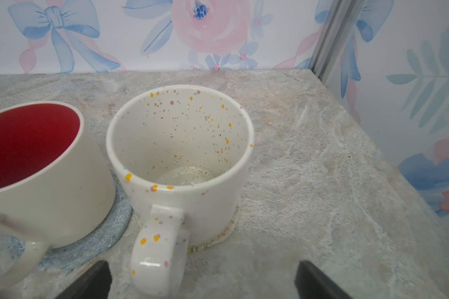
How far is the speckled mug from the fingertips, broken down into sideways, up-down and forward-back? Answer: 0.019 meters left, 0.023 meters up, 0.108 meters forward
